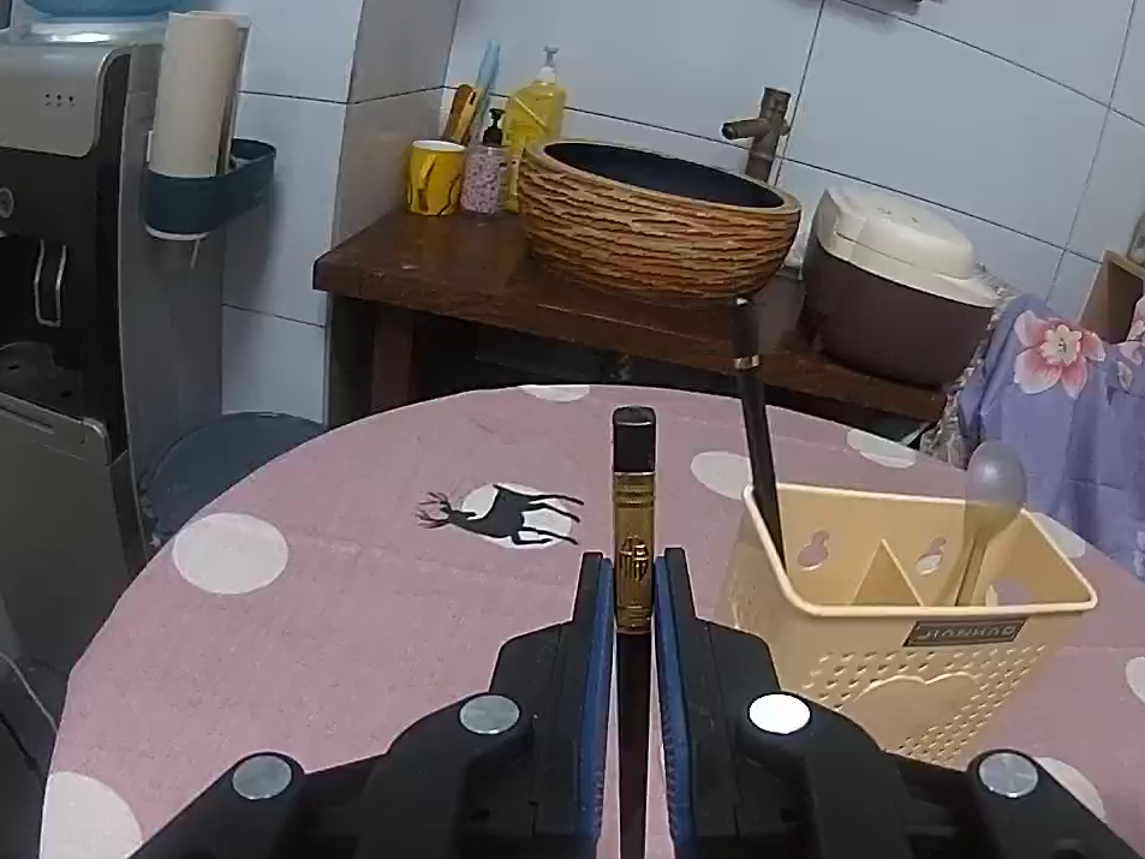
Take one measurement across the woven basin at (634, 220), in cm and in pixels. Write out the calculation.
Real size ~ 34.3 cm
Edges: (520, 200), (789, 248)
Size in pixels = sqrt((789 - 520)**2 + (248 - 200)**2) = 273 px
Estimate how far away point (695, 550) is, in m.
0.48
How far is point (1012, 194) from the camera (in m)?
1.20
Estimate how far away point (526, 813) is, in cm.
6.4
